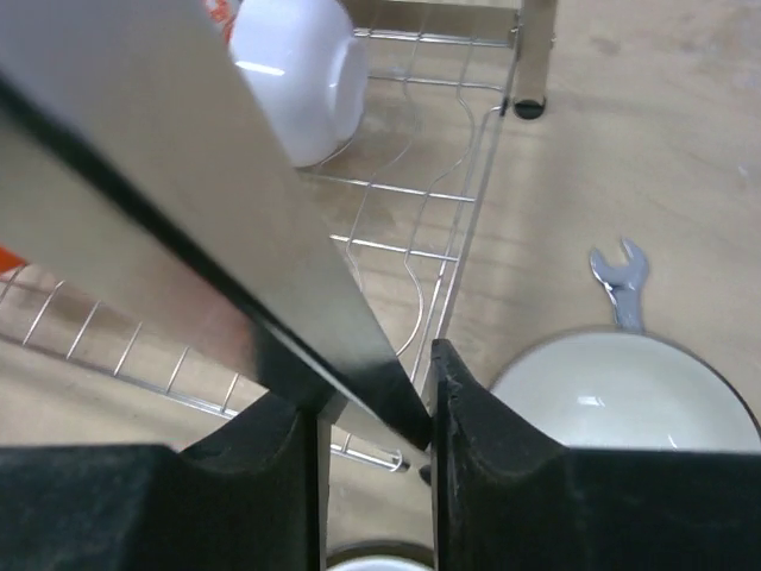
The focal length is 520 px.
Query: Quick one: lateral offset from the jaws to the wrench at (623, 278) (mm)? A rough figure will do. Answer in JSON. Positive means left.
Result: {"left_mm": -150}
Query: Is the gap between the fingertips and the white bowl at (609, 389) smaller than 100 millimetres? Answer in JSON.
Result: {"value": false}
Query: Need depth of the wrench at (623, 278) from the camera. I need it in mm. A rough figure will do. Answer in JSON.
Result: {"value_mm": 321}
